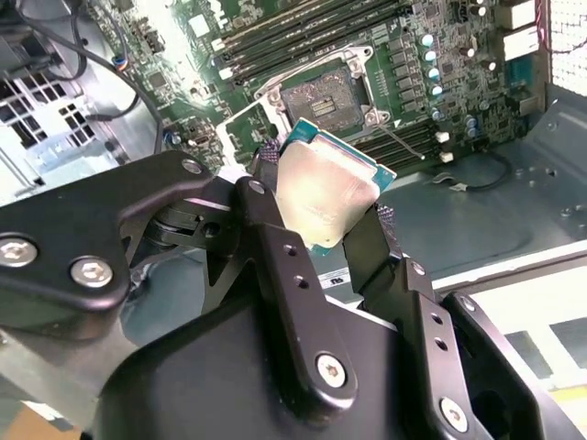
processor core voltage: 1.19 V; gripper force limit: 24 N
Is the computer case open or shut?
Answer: The computer case is open, with its circuit board exposed.
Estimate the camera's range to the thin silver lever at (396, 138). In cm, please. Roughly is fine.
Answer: 32 cm
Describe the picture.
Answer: A black robotic gripper holds a processor chip above a green motherboard with an empty-looking socket, inside a metal computer case.
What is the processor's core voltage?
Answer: 1.19 V
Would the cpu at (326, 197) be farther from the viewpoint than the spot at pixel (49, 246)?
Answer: Yes
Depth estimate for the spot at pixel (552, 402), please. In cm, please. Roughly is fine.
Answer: 8 cm
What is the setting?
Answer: It is the inside of an open metal computer case with a green circuit board.
